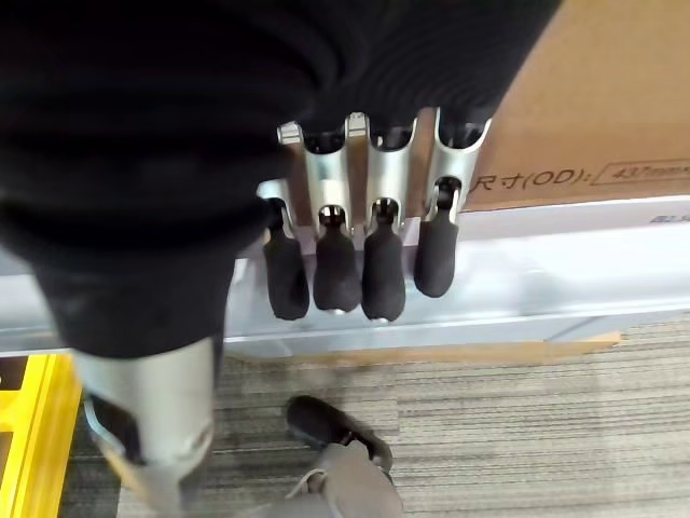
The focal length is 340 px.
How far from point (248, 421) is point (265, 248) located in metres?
0.529

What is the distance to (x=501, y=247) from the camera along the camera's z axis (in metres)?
0.134

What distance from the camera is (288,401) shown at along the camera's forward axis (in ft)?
1.848

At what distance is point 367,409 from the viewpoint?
0.545m

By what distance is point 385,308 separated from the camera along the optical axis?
108 millimetres

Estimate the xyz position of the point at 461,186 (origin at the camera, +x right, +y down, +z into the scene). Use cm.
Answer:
(3.9, -2.6, 10.0)

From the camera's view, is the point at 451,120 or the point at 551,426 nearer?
the point at 451,120

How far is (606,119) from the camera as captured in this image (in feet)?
0.333

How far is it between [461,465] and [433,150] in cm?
55.3

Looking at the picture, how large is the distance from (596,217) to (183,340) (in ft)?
0.435

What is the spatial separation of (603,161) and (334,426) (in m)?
0.501

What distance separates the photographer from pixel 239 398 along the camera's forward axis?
57.4 cm

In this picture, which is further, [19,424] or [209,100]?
[19,424]

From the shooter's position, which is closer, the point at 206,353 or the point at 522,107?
the point at 206,353

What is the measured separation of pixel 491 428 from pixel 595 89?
0.539 m

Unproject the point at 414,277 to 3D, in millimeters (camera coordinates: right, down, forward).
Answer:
(30, 1, 117)

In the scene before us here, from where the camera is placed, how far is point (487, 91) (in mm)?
74

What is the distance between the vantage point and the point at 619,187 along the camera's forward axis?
0.349 ft

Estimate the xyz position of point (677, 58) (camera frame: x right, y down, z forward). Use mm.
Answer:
(98, -61, 91)

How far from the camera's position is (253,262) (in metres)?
0.139

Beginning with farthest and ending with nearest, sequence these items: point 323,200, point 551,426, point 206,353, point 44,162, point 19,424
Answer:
point 551,426 → point 19,424 → point 323,200 → point 206,353 → point 44,162

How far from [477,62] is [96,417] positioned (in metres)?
0.104

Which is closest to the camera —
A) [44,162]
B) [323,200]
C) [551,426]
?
[44,162]
